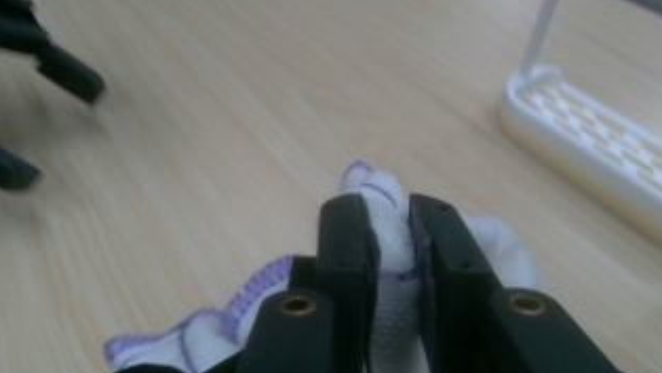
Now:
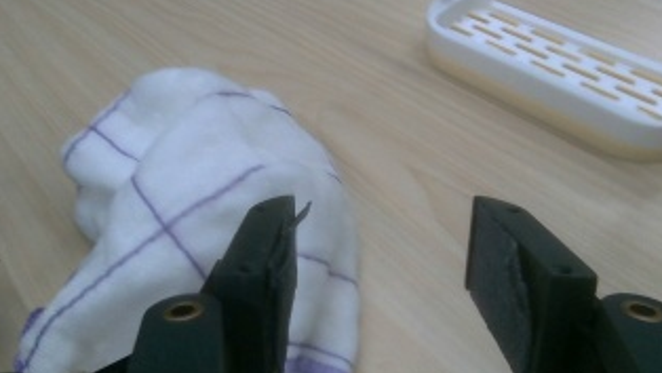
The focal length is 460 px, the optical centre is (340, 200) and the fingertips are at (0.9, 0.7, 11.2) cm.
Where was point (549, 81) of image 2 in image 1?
[610, 165]
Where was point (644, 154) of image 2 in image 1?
out of view
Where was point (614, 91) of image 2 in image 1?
out of view
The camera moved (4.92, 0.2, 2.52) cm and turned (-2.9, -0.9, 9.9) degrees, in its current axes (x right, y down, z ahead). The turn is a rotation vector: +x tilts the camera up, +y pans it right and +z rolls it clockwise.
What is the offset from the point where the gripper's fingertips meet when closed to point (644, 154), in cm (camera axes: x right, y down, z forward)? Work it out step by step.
Match in image 1: out of view, so can't triangulate
Depth ~ 22.9 cm
Right of the camera ~ 15.3 cm
Down from the camera ~ -2.3 cm
Offset = (right, down, depth) - fingertips = (15.3, -2.3, 22.9) - (0.9, 0.7, 11.2) = (14.4, -3.0, 11.7) cm
Between the fingers? no
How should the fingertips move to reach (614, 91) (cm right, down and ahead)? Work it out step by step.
Match in image 1: out of view, so can't triangulate
Depth ~ 25.0 cm
Right of the camera = (x - centre x) * depth / focal length = (614 - 340) * 25.0 / 460 = 14.9 cm
Down from the camera = (y - centre y) * depth / focal length = (91 - 200) * 25.0 / 460 = -5.9 cm
Offset = (right, down, depth) - fingertips = (14.9, -5.9, 25.0) - (0.9, 0.7, 11.2) = (14.0, -6.6, 13.8) cm
Between the fingers? no
